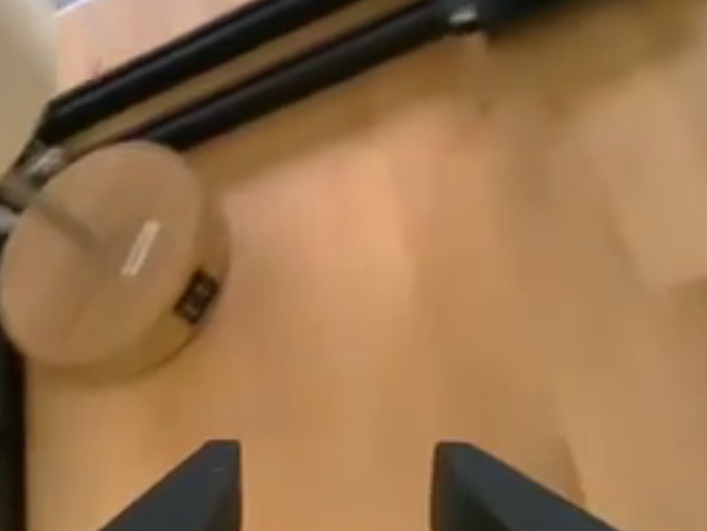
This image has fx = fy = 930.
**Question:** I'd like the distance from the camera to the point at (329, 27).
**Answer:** Around 56.0 cm.

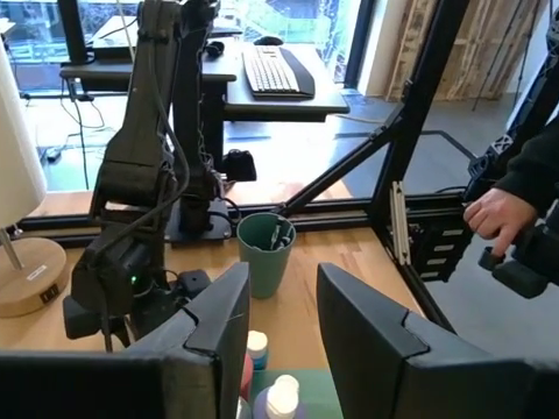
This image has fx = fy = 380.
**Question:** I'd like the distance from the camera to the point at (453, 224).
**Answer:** Around 81.8 cm.

